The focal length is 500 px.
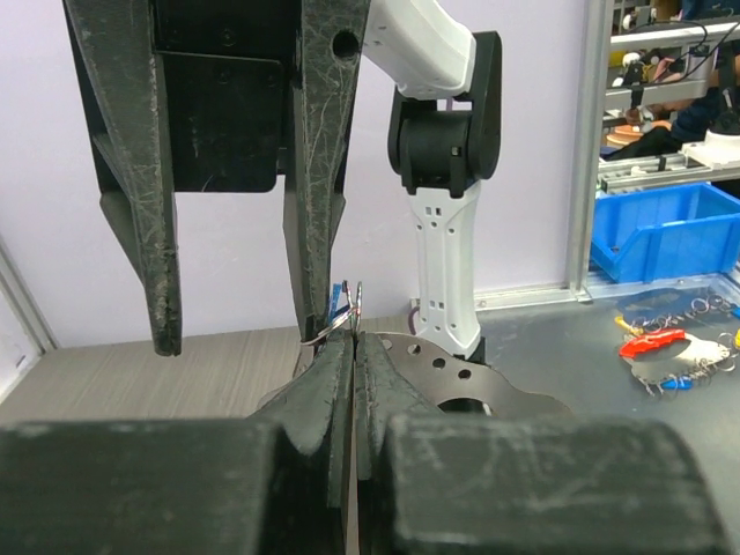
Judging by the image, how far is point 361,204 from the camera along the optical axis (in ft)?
2.723

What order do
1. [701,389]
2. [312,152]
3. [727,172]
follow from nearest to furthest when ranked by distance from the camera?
[312,152] < [701,389] < [727,172]

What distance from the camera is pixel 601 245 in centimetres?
90.4

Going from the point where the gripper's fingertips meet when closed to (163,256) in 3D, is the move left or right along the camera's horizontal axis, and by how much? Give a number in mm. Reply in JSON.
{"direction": "left", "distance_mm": 45}

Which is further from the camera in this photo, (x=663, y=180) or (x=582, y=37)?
(x=663, y=180)

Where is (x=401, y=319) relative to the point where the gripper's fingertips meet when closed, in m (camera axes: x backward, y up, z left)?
(-0.762, -0.058, -0.062)

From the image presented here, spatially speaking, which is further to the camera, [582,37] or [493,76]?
[582,37]

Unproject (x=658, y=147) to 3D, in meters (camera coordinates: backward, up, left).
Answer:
(-1.508, 0.391, -0.866)

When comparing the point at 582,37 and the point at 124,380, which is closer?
the point at 582,37

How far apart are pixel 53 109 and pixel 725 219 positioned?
3.567 feet

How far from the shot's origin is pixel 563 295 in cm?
88.3

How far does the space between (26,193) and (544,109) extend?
33.53 inches

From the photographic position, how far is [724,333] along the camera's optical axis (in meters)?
0.743

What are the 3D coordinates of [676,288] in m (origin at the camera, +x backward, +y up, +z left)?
(-0.858, -0.019, -0.524)

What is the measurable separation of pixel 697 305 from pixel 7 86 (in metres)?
1.129

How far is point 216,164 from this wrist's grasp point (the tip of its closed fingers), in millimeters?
80

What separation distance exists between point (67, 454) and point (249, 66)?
0.146m

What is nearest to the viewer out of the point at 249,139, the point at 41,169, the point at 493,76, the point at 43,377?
the point at 249,139

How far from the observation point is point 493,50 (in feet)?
1.405

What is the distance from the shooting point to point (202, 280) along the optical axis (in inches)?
35.55

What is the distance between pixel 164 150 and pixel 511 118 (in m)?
0.725

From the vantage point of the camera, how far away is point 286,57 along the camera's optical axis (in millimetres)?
157

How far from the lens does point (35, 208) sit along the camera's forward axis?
0.835 metres

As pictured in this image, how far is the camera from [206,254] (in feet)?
2.890

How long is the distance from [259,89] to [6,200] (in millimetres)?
888

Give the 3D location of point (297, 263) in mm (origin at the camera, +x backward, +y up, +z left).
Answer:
(-138, 4, 20)

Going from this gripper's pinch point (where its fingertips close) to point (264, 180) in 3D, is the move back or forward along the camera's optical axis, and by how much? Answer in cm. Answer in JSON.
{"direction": "forward", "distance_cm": 3.4}
